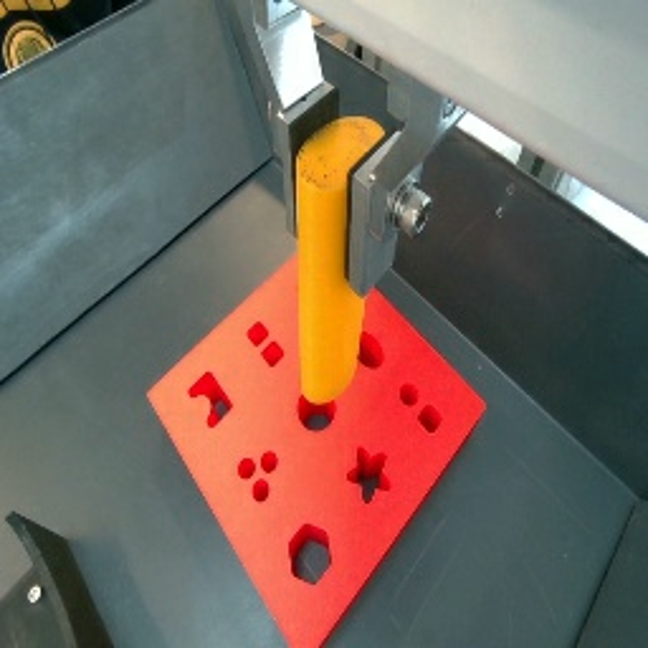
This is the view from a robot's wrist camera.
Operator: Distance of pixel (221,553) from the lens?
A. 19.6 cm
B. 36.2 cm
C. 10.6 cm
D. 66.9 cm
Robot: B
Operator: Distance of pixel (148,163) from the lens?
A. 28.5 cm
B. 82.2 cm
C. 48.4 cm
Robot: C
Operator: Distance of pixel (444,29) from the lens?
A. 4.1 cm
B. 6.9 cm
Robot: B
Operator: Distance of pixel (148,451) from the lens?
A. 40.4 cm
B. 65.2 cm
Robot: A
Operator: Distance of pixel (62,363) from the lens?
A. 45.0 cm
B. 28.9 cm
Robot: A
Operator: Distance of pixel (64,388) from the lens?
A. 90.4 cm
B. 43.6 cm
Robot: B
